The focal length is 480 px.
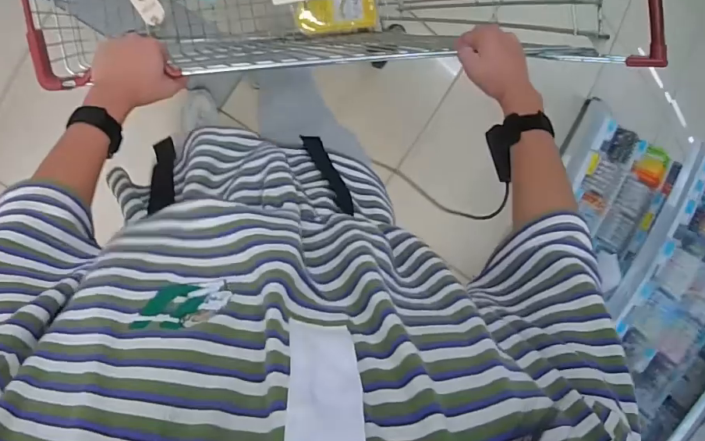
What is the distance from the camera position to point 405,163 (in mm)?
1610

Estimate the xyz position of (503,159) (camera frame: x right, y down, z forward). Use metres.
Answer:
(0.183, -0.063, 0.551)

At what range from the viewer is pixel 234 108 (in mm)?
1369

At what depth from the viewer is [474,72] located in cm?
56.7

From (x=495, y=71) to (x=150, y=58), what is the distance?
0.424m

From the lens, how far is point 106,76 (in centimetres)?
46.3

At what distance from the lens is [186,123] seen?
4.187 feet

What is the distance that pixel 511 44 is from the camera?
575 millimetres

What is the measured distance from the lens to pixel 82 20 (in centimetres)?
73.3

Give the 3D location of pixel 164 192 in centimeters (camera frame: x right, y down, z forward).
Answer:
(-22.9, -3.2, 55.4)

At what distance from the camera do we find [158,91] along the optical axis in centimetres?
50.6

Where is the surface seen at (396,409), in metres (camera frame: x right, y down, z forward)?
(0.026, 0.091, 0.222)

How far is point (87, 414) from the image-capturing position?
19.5 centimetres
